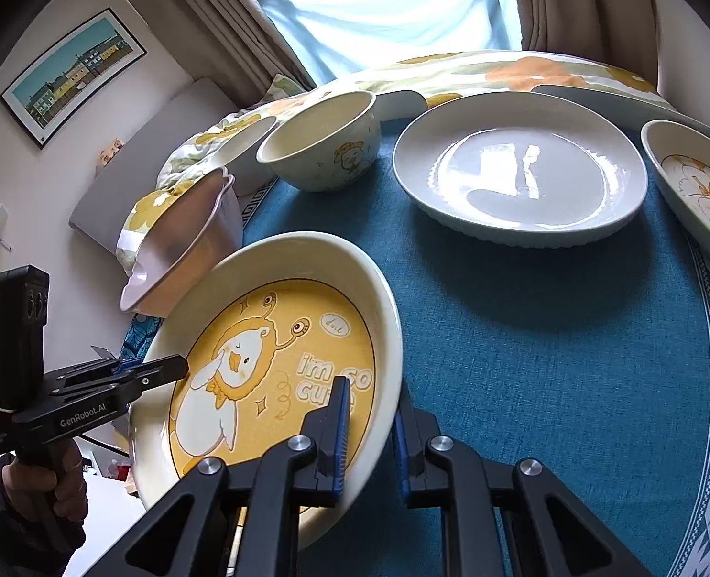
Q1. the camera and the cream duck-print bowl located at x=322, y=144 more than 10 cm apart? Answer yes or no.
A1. Yes

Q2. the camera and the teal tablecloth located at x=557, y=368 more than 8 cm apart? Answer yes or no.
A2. Yes

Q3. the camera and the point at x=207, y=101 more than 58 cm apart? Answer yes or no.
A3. Yes

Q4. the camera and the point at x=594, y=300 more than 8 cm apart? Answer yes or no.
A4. Yes

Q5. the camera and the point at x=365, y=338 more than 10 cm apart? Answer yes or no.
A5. Yes

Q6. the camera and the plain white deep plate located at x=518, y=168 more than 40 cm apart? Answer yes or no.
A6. No

